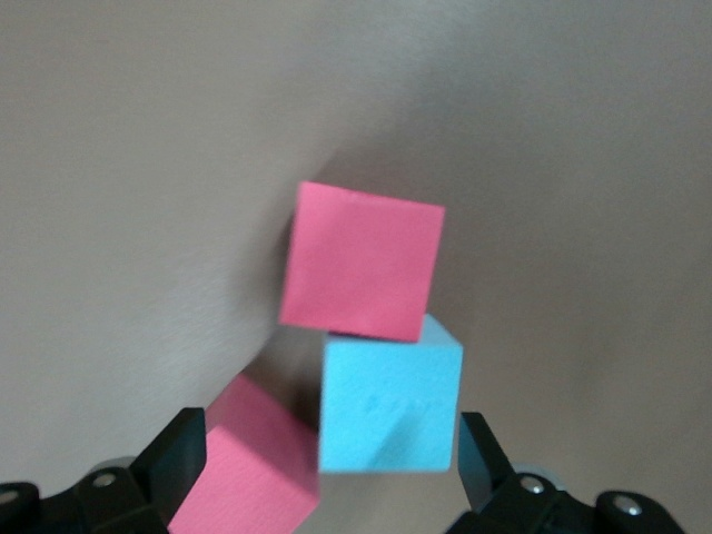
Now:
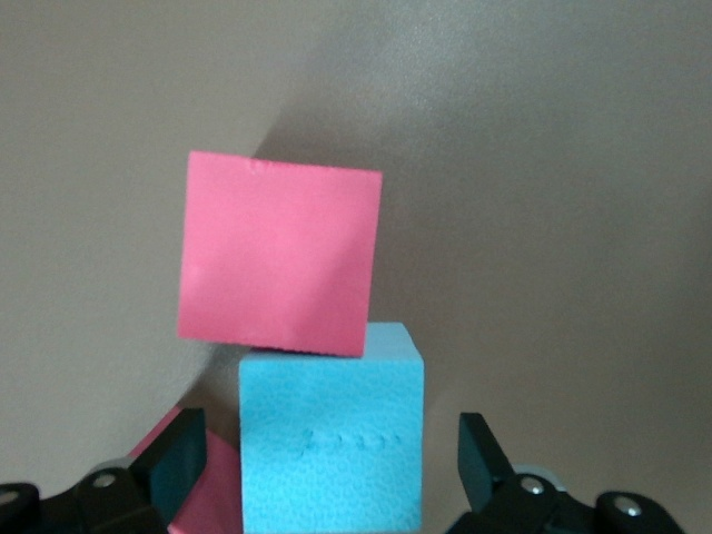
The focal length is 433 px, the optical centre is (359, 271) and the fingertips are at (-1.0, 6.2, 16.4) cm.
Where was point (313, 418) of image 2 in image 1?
[378, 387]
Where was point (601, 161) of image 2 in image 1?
[592, 195]
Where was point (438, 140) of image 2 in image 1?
[467, 170]
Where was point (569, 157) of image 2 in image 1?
[568, 190]
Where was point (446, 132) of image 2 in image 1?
[473, 164]
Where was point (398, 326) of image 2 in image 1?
[431, 318]
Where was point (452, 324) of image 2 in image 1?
[467, 316]
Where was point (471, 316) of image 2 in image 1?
[482, 311]
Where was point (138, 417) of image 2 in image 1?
[205, 382]
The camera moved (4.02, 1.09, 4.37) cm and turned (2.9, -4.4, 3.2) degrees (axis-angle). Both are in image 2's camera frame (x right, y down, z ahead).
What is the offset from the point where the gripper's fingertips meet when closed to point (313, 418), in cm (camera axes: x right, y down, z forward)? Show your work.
In image 1: (378, 387)
Lens distortion: small
Without the rotation = (378, 387) rotated by (-2.9, 4.4, -3.2) degrees = (419, 410)
Parallax in x = 419 - 313 = 106 px
Pixels from centre = 419 - 359 = 60 px
Depth = (focal length * move right - pixels from centre * move ahead) / parallax = (433 * 4.02 - 60 * 4.37) / 106 = (1740.66 - 262.2) / 106 = 1478.46 / 106 = 13.9 cm
Right of the camera = (x - centre x) * depth / focal length = (313 - 359) * 13.9 / 433 = -1.5 cm
Down from the camera = (y - centre y) * depth / focal length = (418 - 271) * 13.9 / 433 = 4.7 cm
From the fingertips = (right, down, depth) - fingertips = (-1.5, 4.7, 13.9) - (-1.0, 6.2, 16.4) = (-0.5, -1.5, -2.5) cm
Would closing now pinch that exact spot? maybe
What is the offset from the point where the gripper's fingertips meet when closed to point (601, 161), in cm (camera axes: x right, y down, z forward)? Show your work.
In image 1: (592, 195)
Lens distortion: small
Without the rotation = (592, 195) rotated by (-2.9, 4.4, -3.2) degrees = (630, 200)
Parallax in y = 200 - 161 = 39 px
Pixels from centre = 200 - 271 = -71 px
Depth = (focal length * move down - pixels from centre * move ahead) / parallax = (433 * 1.09 - (-71) * 4.37) / 39 = (471.97 - (-310.27)) / 39 = 782.24 / 39 = 20.1 cm
Right of the camera: about 11.4 cm
Down from the camera: about -5.2 cm
From the fingertips = (right, down, depth) - fingertips = (11.4, -5.2, 20.1) - (-1.0, 6.2, 16.4) = (12.4, -11.4, 3.7) cm
Would closing now pinch that exact spot? no
